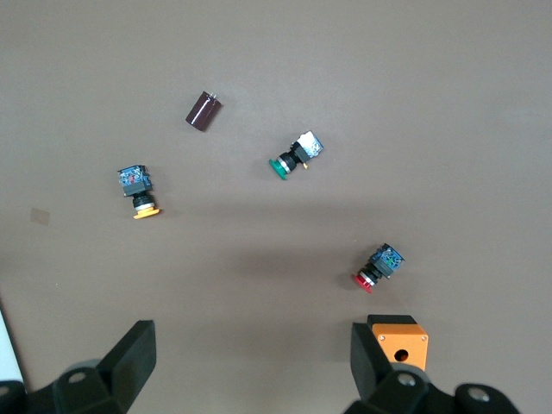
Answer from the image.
Operator: Is the dark purple cylinder small enough across to fit a 1 cm opening? Write 1 for yes and 0 for no.
Robot: 0
Operator: Along whichever side is longest, how long is the dark purple cylinder? Tell me briefly.
Robot: Around 5.2 cm, longest side.
Operator: From the camera, how far is the dark purple cylinder? Answer in a sentence.
Robot: I'd estimate 48.3 cm.
